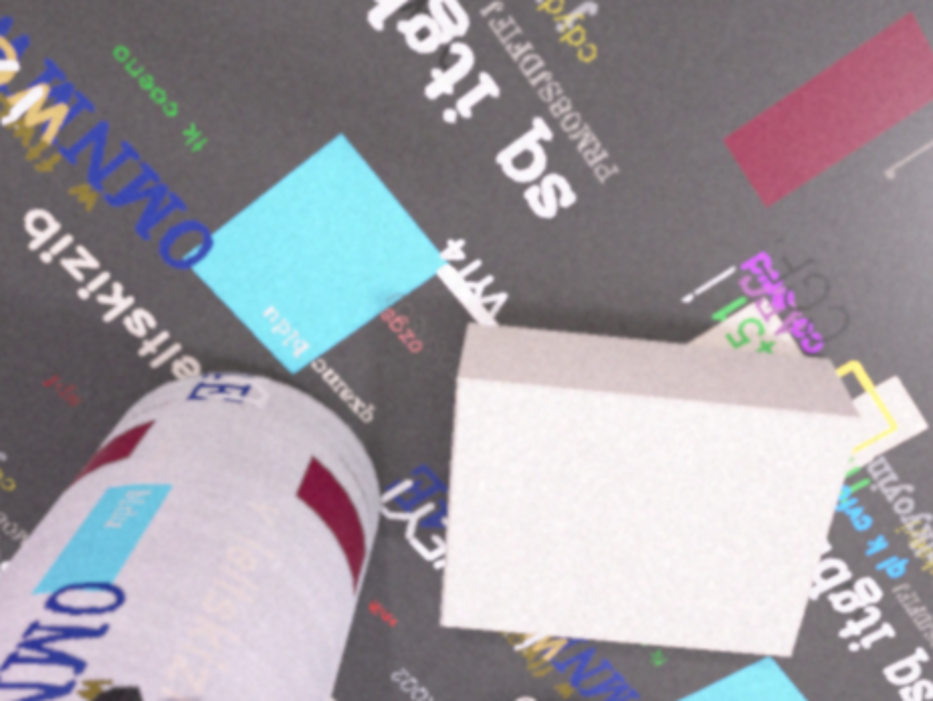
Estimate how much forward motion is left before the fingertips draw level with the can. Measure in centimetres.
3.2 cm.
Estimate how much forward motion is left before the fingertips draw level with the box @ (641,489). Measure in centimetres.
8.2 cm.
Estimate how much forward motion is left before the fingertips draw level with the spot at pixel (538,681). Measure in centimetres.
11.0 cm.
